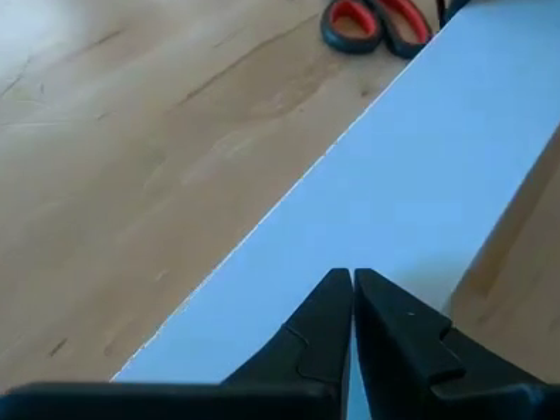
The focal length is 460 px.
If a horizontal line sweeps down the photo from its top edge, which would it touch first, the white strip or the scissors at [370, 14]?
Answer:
the scissors
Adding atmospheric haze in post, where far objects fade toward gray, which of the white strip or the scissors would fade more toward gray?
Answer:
the scissors
